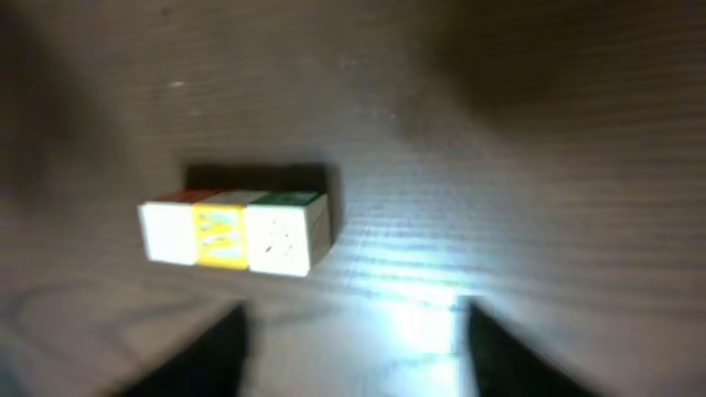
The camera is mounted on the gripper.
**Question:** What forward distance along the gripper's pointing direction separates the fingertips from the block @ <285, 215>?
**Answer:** ~6.3 cm.

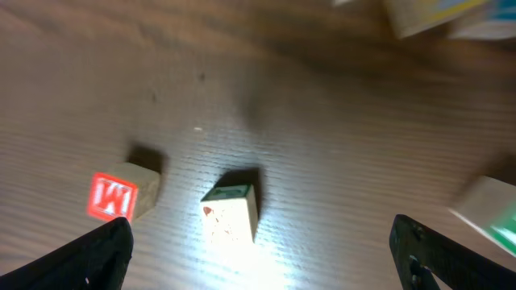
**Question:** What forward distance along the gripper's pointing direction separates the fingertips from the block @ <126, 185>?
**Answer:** ~6.4 cm.

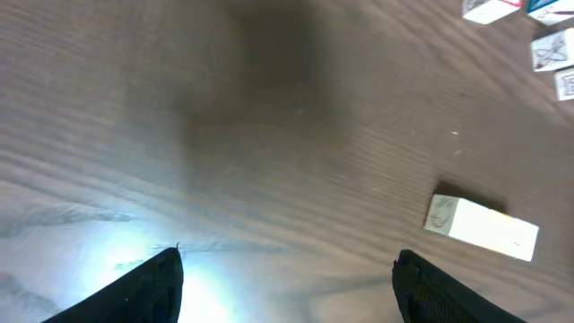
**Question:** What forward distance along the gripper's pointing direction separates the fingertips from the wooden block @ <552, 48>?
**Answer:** ~21.6 cm.

